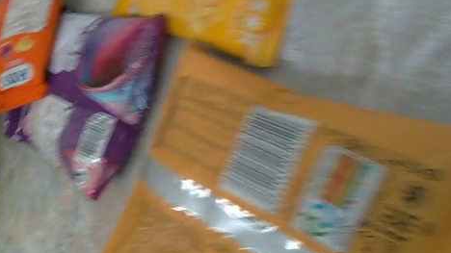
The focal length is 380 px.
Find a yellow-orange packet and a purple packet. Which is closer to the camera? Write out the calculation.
Yellow-orange packet: pixel (8, 75), depth ~ 31.4 cm
Purple packet: pixel (85, 126), depth ~ 26.0 cm
Depths: 26.0 < 31.4
Answer: purple packet
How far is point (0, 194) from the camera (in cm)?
37.6
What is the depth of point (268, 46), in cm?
21.1
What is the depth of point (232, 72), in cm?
19.7
